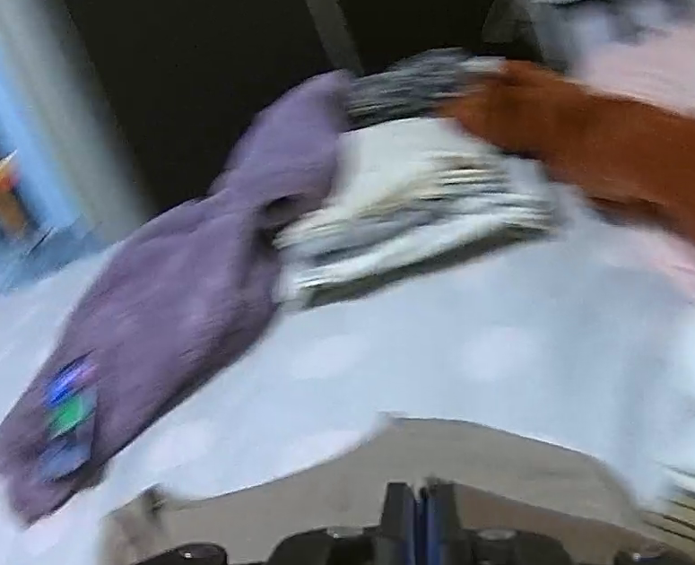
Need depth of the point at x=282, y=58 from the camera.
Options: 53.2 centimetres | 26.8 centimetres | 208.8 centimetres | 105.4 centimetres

208.8 centimetres

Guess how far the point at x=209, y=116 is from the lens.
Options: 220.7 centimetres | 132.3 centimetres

220.7 centimetres

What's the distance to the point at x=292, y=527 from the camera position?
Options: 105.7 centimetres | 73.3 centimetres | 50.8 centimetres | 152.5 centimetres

50.8 centimetres

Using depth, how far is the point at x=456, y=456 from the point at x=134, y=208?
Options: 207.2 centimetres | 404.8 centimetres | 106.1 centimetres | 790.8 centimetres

207.2 centimetres

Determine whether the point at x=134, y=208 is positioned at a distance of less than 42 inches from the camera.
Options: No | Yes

No

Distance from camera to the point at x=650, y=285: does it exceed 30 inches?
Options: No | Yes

No

